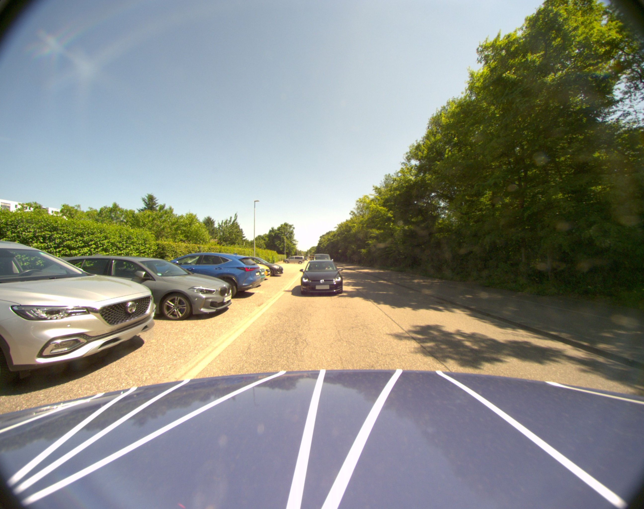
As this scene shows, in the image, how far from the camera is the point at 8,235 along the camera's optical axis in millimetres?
6060

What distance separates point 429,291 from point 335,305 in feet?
21.2

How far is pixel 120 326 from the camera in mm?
3081

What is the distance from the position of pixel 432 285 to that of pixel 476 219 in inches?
236

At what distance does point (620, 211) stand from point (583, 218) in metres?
0.80

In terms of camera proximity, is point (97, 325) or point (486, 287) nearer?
point (97, 325)

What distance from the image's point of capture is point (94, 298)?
319cm

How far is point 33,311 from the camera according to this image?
2529mm

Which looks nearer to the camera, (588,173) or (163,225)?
(588,173)

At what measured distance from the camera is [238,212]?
1146 inches

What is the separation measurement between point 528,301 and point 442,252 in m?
11.6

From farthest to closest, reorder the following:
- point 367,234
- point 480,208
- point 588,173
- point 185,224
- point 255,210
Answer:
point 367,234 → point 255,210 → point 185,224 → point 480,208 → point 588,173

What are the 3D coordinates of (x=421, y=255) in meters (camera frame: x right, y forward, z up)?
(11.65, 26.84, 0.21)

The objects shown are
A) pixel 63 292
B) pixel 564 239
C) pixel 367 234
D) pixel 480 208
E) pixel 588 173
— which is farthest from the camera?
pixel 367 234

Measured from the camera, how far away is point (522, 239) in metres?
9.62

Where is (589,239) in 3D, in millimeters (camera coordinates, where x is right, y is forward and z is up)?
(7614, 6455, 492)

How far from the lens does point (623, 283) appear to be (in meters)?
7.74

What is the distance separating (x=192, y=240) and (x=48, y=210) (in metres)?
31.2

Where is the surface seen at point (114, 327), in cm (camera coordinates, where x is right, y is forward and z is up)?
(-280, 303, -94)

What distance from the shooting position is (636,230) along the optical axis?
578 centimetres

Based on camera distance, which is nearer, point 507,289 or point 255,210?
point 507,289

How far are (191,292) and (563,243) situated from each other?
12.3 m

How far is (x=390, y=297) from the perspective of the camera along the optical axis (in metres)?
10.2
